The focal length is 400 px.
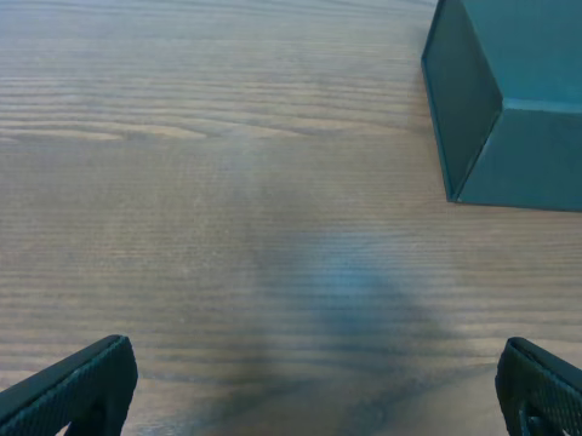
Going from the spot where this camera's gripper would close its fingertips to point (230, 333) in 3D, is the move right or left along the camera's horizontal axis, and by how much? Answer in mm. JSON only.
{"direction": "left", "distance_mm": 36}

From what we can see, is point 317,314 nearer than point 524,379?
No

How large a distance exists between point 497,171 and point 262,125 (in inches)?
6.78

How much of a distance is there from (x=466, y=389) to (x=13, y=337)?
0.231 metres

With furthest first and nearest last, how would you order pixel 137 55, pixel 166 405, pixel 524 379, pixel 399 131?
pixel 137 55, pixel 399 131, pixel 166 405, pixel 524 379

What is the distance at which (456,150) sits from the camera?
257 mm

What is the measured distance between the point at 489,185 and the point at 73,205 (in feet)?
0.873

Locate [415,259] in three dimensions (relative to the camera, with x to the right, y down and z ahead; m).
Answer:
(0.076, 0.026, 0.237)

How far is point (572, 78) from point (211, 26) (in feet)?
1.063

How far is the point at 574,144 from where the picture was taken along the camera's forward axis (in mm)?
211

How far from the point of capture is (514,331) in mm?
211

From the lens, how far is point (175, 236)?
24.5cm

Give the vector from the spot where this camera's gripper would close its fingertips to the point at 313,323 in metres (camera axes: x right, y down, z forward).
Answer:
(0.008, 0.023, 0.117)

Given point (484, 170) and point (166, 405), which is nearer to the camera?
point (166, 405)

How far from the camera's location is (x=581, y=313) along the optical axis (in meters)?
0.217

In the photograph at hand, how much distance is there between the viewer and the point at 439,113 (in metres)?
0.300

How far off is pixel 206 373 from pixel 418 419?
105 mm

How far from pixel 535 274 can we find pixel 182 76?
0.311 metres

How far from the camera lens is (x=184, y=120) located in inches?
12.19

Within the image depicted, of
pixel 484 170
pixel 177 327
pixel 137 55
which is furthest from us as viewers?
pixel 137 55

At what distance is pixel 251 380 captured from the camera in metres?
0.194

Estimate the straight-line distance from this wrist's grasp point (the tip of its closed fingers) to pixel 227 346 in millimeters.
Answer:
120

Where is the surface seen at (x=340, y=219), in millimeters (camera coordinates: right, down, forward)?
(32, 1, 255)

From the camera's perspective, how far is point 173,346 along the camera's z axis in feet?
0.671

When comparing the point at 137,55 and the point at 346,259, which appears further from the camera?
the point at 137,55

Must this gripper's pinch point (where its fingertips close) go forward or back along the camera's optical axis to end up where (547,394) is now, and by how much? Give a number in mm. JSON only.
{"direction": "back", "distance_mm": 22}

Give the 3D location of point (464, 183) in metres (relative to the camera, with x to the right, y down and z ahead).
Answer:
(0.111, -0.022, 0.245)
